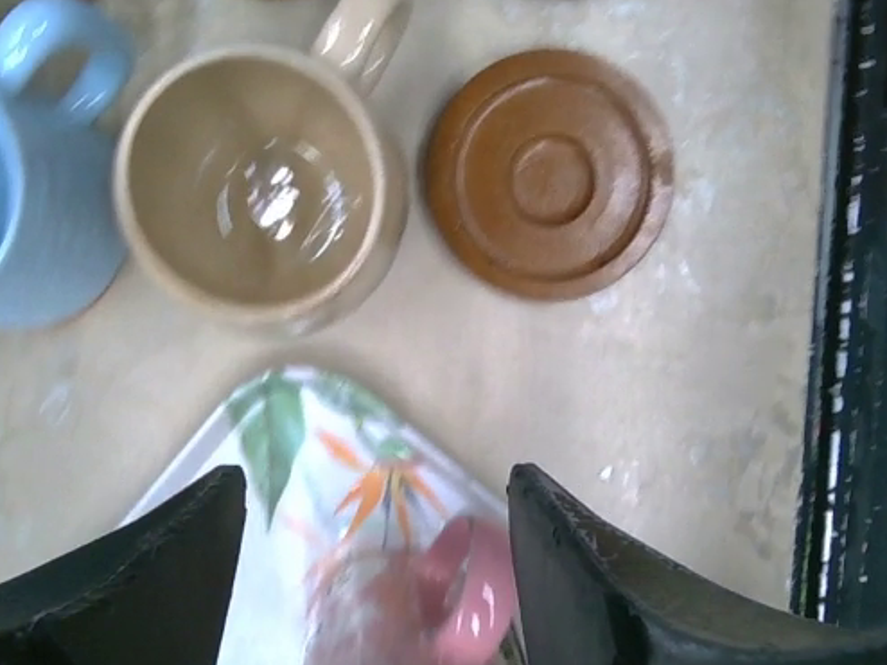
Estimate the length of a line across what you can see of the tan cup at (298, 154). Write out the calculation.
Real size ≈ 8.8 cm
Edge pixels: (117, 153), (399, 156)
Size in the image = sqrt((399 - 117)^2 + (156 - 153)^2) = 282 px
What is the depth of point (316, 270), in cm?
29.8
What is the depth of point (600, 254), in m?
0.313
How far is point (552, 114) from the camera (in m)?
0.304
